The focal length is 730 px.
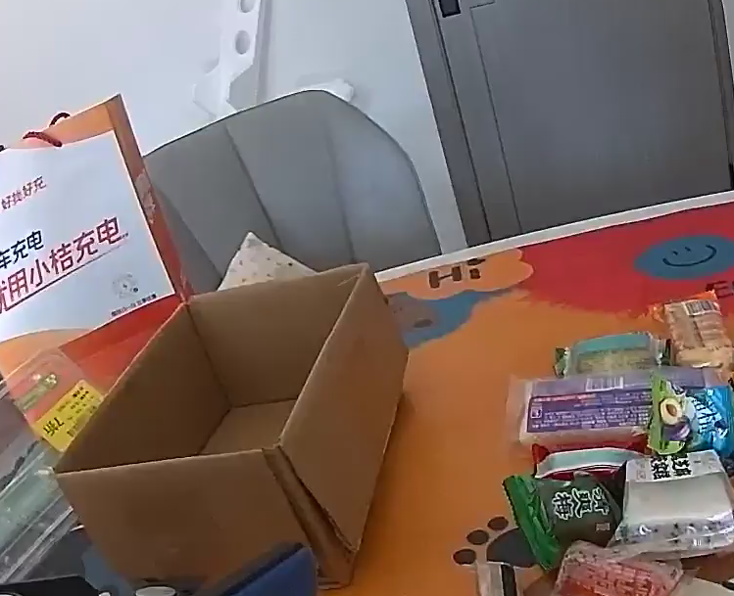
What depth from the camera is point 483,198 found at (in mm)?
2144

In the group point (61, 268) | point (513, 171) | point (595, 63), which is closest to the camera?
point (61, 268)

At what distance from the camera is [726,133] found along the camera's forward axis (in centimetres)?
197.3

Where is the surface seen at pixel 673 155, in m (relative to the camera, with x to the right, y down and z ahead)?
(0.894, -0.446, 2.026)

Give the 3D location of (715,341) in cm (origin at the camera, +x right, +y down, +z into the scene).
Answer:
(21.4, 2.4, 41.5)

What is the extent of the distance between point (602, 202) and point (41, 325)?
1808 millimetres

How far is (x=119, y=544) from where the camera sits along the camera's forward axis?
387 millimetres

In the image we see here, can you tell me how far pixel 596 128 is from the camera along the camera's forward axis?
202.3 cm

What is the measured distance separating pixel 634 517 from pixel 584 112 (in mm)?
1889

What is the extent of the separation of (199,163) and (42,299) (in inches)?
21.57

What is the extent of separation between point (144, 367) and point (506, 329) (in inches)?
10.85

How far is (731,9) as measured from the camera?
5.715 feet

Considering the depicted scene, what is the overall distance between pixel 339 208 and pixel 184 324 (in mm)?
672

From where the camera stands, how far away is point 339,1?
1948mm

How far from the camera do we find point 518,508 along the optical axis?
344 mm

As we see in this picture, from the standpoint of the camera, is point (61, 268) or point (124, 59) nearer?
point (61, 268)

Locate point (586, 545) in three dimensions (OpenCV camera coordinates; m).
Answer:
(0.098, 0.113, 0.310)

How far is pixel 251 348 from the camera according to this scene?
54.4cm

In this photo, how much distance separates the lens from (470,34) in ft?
6.410

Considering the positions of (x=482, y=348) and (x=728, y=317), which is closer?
(x=728, y=317)

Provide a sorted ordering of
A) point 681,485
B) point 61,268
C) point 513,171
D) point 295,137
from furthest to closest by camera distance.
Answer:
point 513,171 → point 295,137 → point 61,268 → point 681,485

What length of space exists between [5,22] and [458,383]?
7.137ft

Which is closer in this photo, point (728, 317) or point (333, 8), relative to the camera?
point (728, 317)
